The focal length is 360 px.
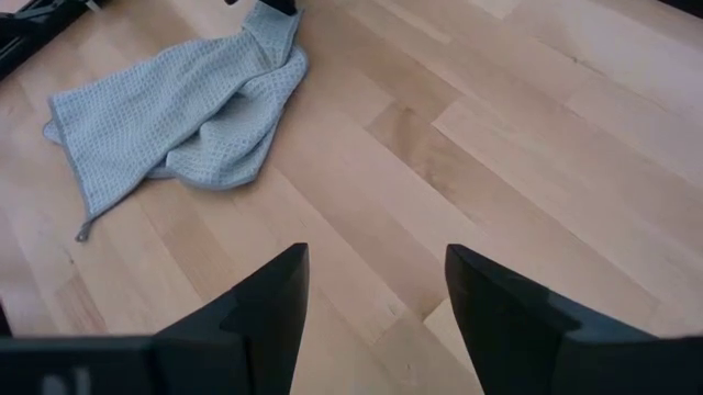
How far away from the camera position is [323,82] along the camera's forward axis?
1.331 ft

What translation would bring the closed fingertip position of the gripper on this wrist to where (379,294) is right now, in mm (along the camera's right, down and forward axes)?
(14, 67, 207)

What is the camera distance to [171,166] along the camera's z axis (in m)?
0.39

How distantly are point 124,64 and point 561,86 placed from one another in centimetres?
55.1

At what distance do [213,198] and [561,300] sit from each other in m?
0.38

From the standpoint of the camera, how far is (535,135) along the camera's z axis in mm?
330

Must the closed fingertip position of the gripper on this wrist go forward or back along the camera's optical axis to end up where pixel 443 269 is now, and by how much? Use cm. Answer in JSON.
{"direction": "forward", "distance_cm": 20.2}

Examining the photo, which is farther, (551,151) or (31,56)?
(31,56)

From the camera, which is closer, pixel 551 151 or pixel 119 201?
pixel 551 151

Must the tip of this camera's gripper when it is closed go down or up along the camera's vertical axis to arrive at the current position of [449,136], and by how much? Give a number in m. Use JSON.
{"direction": "up", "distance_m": 0.080}

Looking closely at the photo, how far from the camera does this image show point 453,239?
12.48 inches

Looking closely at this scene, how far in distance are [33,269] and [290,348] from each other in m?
0.50

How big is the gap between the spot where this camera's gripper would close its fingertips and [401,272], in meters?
0.22

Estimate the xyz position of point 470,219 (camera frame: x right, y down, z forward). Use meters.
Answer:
(0.106, 0.019, 0.319)

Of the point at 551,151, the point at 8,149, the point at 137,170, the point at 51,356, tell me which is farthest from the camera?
the point at 8,149

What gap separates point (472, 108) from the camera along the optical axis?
1.159ft

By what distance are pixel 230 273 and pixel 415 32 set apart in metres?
0.33

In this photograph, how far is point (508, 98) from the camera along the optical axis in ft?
1.14

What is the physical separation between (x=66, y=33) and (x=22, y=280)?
0.39 meters

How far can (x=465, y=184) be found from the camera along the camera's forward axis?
330mm

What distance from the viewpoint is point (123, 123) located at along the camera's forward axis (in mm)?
447

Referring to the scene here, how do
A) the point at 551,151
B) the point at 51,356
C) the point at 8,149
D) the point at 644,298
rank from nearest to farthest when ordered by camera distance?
the point at 51,356 < the point at 644,298 < the point at 551,151 < the point at 8,149

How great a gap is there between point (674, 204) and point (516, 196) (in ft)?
0.39

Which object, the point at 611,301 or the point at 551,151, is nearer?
the point at 611,301

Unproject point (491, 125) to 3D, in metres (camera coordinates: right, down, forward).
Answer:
(0.134, -0.071, 0.343)

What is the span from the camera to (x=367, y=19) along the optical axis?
0.42 meters

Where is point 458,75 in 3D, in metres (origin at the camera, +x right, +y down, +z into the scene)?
(0.110, -0.129, 0.369)
